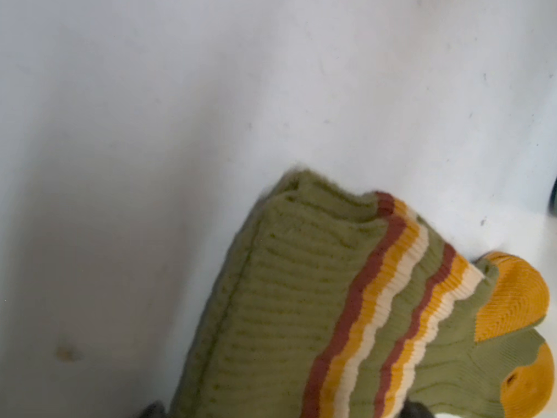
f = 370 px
the olive sock at (313, 329) range from camera	105 millimeters
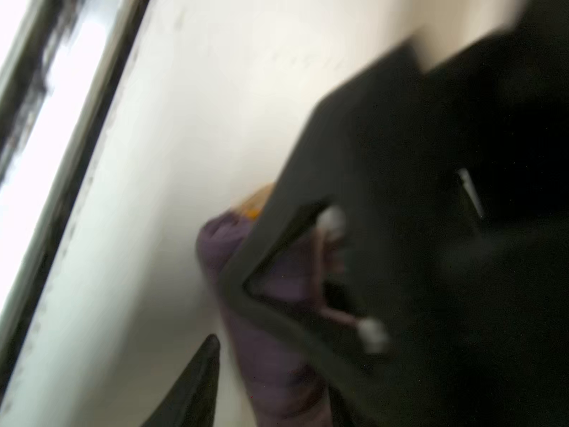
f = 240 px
the roll at (255, 351) range from camera	86 millimeters
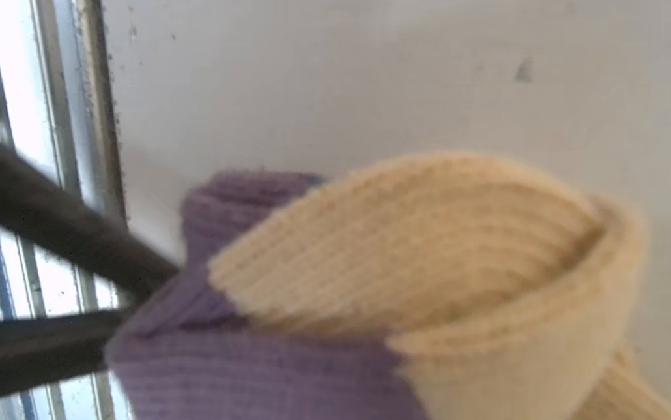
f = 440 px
the spot at pixel (10, 5) range from camera	124 millimeters
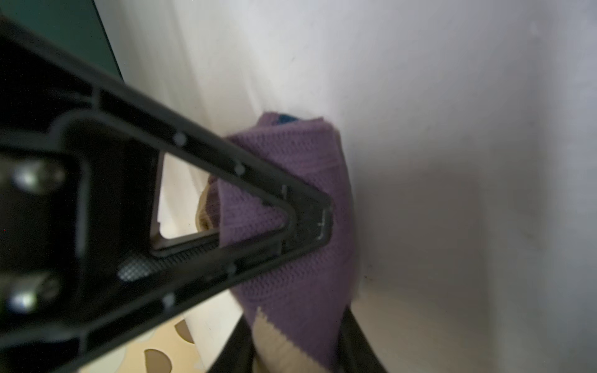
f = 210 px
the spot at pixel (339, 95) range from camera	73 millimeters
